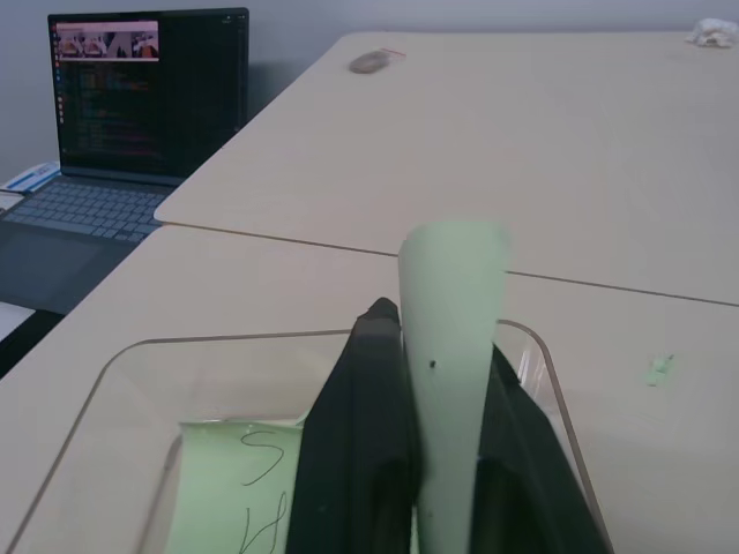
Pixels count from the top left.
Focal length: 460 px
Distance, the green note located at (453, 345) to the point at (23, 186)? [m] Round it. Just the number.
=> 0.92
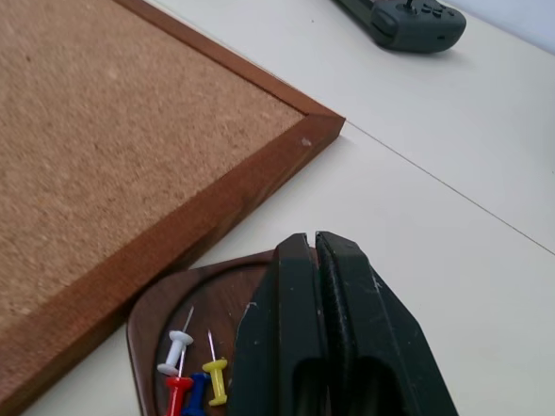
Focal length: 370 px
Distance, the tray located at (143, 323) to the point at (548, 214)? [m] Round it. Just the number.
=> 0.27
